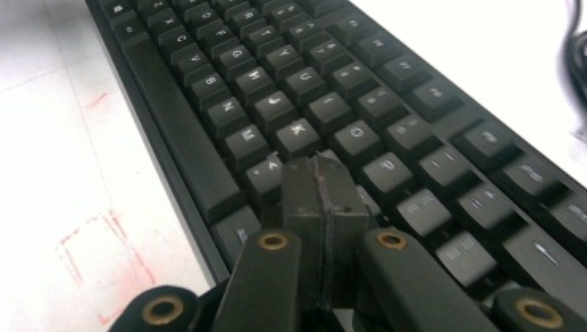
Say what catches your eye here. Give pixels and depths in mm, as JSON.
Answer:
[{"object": "keyboard", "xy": [302, 78], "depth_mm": 156}]

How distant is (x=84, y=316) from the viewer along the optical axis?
126mm

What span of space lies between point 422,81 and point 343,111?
0.04 m

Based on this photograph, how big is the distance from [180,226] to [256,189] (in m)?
0.04

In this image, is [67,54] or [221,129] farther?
[67,54]

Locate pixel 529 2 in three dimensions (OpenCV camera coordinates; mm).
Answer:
(143, -99, 213)

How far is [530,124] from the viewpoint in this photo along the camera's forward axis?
16.6cm

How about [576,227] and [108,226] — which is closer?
[576,227]

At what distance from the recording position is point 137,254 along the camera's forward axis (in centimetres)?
13.8

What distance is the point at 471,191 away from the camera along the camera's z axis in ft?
0.40

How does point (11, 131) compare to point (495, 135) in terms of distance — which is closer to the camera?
point (495, 135)

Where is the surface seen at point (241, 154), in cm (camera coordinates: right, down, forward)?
(-2.1, -0.4, 13.7)

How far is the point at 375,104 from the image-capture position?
0.15 meters

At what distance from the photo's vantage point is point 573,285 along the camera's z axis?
10.5cm

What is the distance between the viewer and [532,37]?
0.647 ft

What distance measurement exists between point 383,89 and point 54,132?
165 millimetres

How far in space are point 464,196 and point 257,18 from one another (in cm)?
13.3

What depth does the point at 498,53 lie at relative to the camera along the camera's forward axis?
19.2 cm
